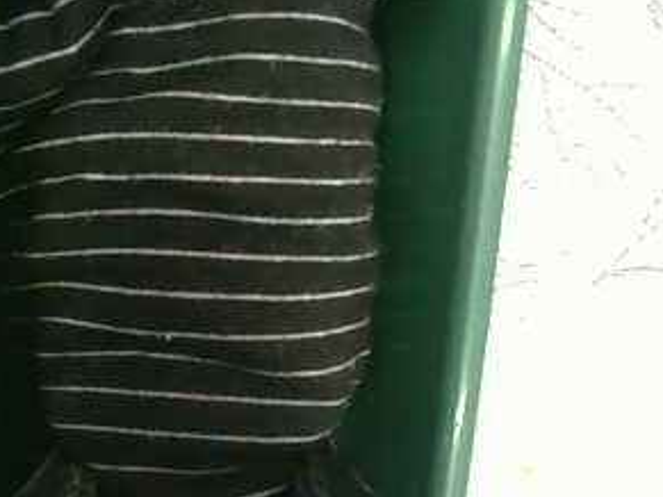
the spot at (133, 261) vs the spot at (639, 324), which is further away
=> spot at (639, 324)
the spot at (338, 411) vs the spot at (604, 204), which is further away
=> spot at (604, 204)
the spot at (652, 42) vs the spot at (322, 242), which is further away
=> spot at (652, 42)
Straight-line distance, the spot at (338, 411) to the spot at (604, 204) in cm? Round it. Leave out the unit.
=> 16
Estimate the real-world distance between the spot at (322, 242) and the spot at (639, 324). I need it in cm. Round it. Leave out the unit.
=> 19
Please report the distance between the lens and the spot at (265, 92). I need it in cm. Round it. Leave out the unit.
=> 11
